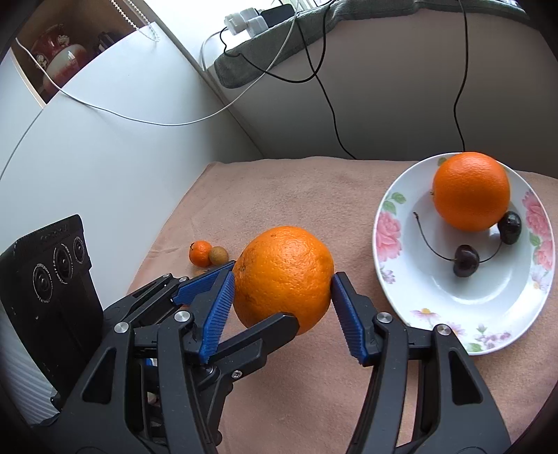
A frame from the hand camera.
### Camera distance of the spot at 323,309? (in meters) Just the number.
0.108

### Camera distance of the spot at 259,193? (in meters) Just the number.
0.313

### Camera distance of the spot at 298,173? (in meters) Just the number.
0.294

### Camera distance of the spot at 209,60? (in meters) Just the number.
0.379

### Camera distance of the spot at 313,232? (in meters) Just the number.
0.229

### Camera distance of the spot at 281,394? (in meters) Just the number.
0.142

